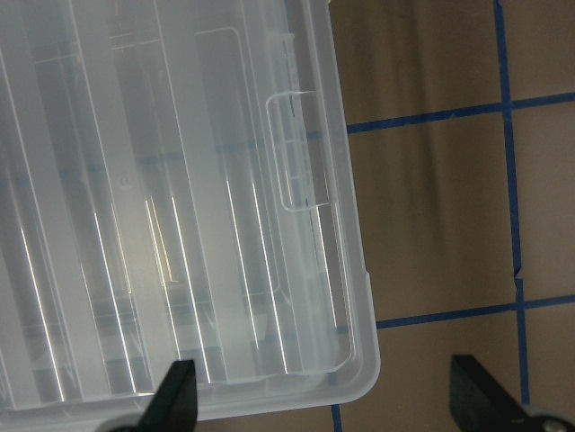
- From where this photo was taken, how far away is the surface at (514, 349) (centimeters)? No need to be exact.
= 51
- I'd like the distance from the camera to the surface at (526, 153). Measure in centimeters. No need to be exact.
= 48
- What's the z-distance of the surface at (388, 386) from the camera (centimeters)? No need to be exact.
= 52
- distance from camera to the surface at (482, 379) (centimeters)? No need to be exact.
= 13
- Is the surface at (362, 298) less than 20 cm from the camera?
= No.
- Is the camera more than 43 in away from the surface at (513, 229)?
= No.
